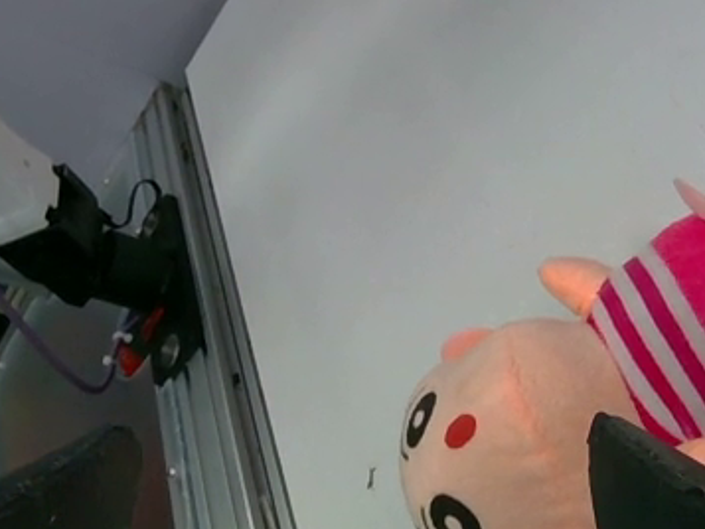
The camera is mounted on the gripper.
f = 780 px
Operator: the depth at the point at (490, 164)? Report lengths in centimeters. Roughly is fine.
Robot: 43 centimeters
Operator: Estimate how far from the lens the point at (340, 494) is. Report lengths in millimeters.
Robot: 443 millimeters
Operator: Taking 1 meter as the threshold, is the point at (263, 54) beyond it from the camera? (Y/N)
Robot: N
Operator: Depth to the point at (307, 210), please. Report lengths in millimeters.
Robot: 571 millimeters
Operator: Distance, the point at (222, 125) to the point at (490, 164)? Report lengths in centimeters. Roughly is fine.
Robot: 37 centimeters
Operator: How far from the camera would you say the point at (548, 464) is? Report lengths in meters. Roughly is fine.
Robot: 0.24 meters
